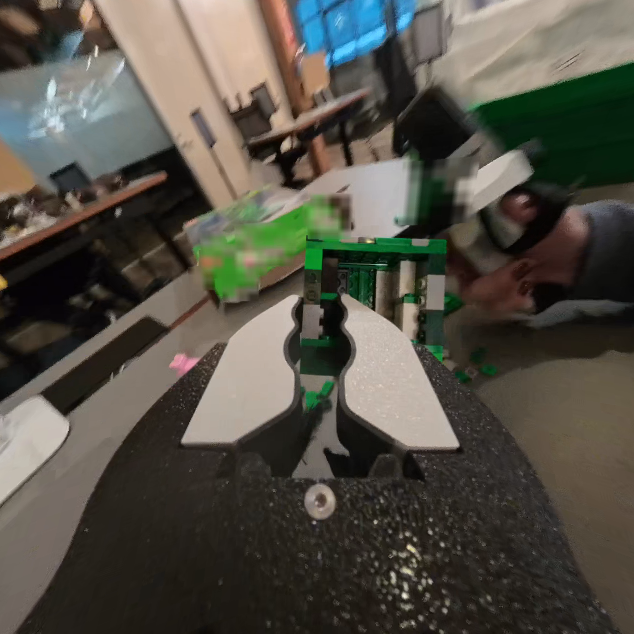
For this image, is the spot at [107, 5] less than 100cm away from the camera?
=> No
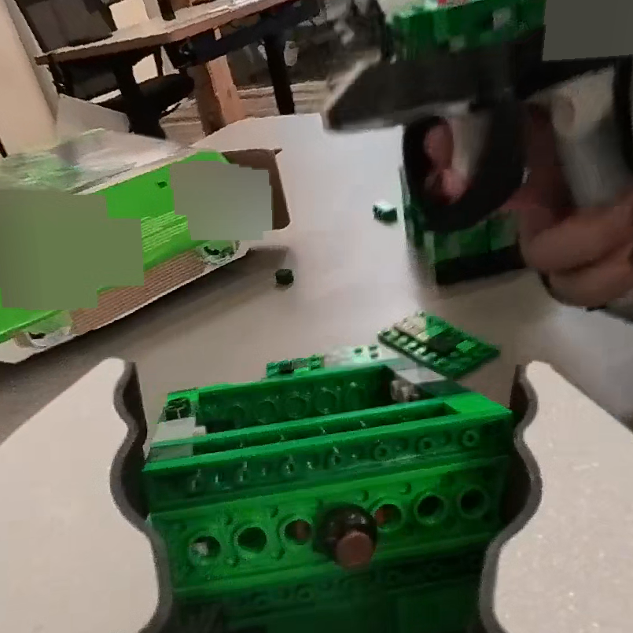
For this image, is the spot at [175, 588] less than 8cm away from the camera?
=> No
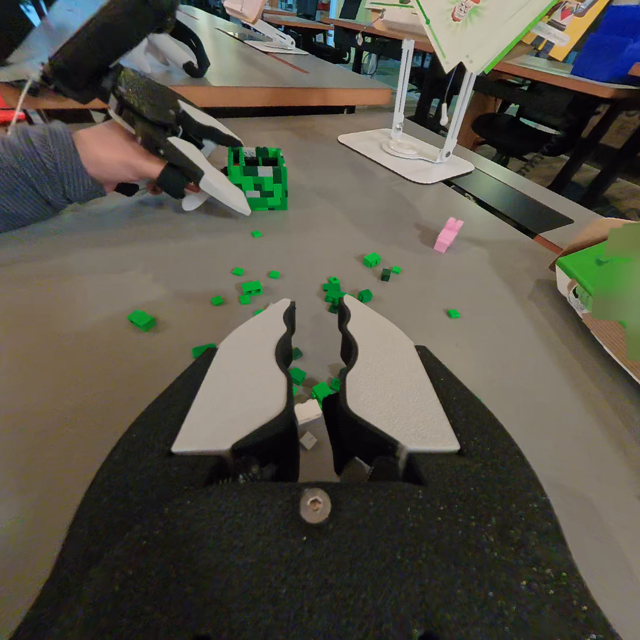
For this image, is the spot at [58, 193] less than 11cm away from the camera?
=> No
